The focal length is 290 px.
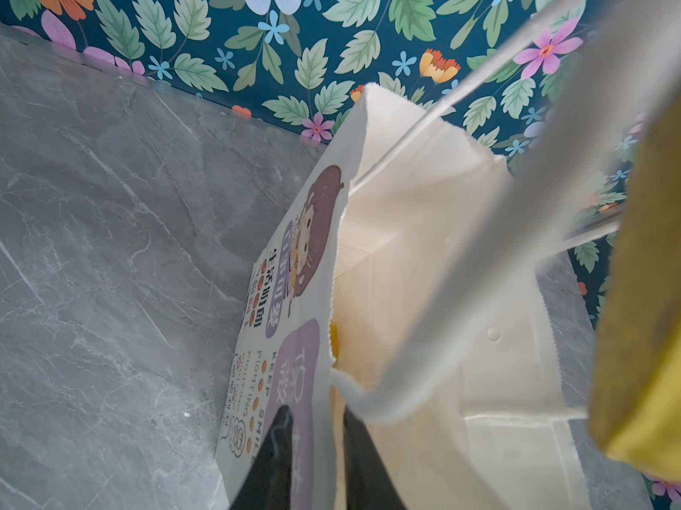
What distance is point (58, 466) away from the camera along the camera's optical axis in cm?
23.0

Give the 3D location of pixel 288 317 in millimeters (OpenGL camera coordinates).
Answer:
(-28, -31, -148)

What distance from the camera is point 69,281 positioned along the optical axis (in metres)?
0.278

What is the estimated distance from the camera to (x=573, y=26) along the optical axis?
39.0 cm

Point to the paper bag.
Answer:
(413, 247)

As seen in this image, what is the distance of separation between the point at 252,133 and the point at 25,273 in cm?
32.8

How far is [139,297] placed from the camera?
0.991ft

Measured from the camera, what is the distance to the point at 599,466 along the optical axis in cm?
53.0

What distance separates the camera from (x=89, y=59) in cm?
38.8

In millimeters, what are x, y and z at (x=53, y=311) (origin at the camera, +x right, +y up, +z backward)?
(-289, -53, -264)

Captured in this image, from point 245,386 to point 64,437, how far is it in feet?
0.616

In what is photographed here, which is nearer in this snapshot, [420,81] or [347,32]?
[347,32]

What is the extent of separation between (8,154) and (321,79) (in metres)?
0.400

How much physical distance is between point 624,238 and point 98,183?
447 mm

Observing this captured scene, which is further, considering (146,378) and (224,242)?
(224,242)

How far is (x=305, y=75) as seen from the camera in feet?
1.415

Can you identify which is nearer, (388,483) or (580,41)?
(388,483)

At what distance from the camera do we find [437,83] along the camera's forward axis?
449 mm
